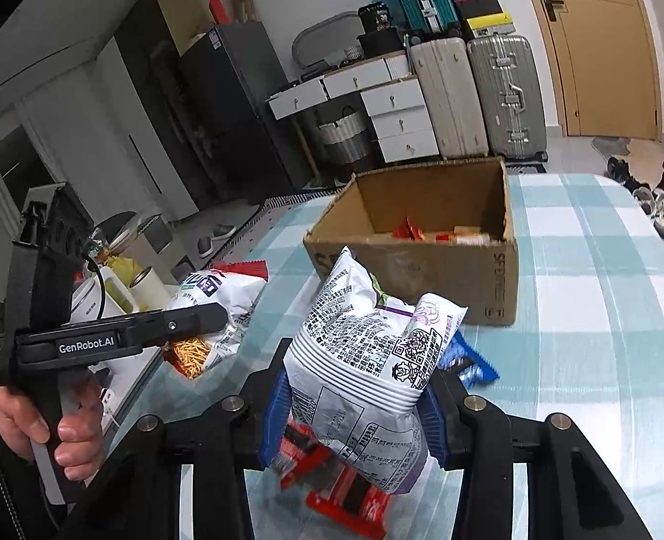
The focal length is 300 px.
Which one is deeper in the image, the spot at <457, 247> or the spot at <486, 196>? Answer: the spot at <486, 196>
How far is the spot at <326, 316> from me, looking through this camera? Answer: 0.09 metres
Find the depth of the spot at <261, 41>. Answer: 1.68 metres
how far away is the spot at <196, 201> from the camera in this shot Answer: 2.70 metres
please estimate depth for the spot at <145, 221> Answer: 1.51 metres
